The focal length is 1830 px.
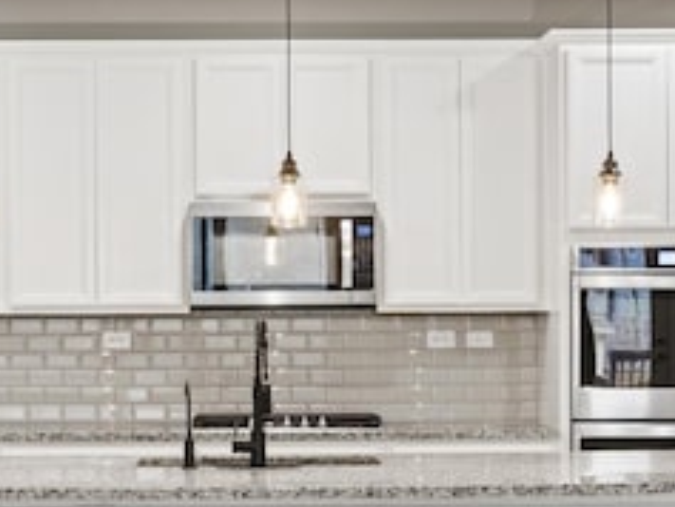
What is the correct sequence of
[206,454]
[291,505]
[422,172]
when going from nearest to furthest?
[291,505] → [206,454] → [422,172]

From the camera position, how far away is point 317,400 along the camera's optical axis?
25.0 feet

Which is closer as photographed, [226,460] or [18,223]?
[226,460]

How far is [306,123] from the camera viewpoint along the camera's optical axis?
728 centimetres

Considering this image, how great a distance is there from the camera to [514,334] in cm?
763

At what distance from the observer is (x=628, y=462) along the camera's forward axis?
5.23m

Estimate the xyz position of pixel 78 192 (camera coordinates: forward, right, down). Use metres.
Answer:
(7.24, -1.03, -0.24)

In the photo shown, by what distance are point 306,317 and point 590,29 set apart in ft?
5.37

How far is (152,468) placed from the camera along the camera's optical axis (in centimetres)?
516

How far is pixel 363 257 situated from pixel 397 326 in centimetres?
49

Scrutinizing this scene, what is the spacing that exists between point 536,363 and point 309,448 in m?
1.13

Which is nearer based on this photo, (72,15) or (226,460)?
(226,460)

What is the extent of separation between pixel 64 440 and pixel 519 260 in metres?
1.94

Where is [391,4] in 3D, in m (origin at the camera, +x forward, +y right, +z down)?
(7.57, 0.22, -1.02)

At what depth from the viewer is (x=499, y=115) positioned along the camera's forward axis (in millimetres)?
7344

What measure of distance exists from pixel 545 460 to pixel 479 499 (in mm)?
559

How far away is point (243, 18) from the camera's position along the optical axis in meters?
7.55

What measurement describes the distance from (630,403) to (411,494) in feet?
8.73

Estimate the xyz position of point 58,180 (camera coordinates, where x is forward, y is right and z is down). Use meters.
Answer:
(7.24, -1.11, -0.29)

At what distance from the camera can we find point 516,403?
762 centimetres

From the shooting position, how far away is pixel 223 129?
23.9 feet

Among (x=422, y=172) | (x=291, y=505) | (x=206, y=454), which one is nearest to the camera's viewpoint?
(x=291, y=505)

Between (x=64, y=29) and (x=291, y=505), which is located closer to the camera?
(x=291, y=505)
